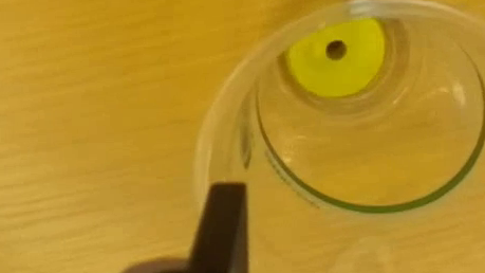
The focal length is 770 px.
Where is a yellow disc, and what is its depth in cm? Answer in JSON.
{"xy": [334, 59], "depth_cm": 28.7}
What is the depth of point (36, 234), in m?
0.32
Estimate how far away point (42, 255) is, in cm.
32.4
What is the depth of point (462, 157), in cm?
31.7
